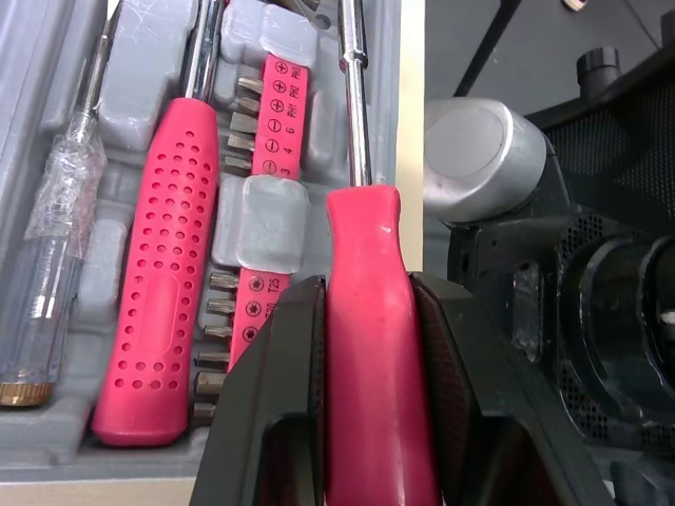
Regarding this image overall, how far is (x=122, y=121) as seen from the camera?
0.402ft

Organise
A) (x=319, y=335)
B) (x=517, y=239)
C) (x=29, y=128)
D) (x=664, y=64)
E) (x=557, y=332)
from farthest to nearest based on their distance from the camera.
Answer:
(x=664, y=64) → (x=517, y=239) → (x=557, y=332) → (x=29, y=128) → (x=319, y=335)

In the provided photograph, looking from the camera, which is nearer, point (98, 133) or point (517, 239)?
point (98, 133)

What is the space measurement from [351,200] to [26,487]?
102 mm

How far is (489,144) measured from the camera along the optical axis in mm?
278

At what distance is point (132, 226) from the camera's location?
124 mm

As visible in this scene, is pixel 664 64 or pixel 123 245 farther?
pixel 664 64

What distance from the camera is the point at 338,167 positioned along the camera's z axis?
0.509 ft

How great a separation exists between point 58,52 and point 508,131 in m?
0.25

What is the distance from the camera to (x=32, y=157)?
11.2 cm

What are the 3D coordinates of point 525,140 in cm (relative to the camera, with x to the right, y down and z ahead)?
(13.0, -7.8, 27.9)

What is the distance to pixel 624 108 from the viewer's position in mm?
458

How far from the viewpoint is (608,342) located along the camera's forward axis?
0.19 m

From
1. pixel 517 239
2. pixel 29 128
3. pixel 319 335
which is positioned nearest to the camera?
pixel 319 335

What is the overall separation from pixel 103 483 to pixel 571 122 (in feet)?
1.87

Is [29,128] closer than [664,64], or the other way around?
[29,128]

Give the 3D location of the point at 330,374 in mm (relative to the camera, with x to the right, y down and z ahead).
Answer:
(-1, 22, 76)

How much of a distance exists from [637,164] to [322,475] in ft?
1.85

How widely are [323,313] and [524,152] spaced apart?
0.816 feet

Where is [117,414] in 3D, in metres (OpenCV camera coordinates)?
(-0.057, 0.042, 0.106)

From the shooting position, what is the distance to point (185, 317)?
0.12m

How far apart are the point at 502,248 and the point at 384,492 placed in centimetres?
22.1

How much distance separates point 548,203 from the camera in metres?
0.28
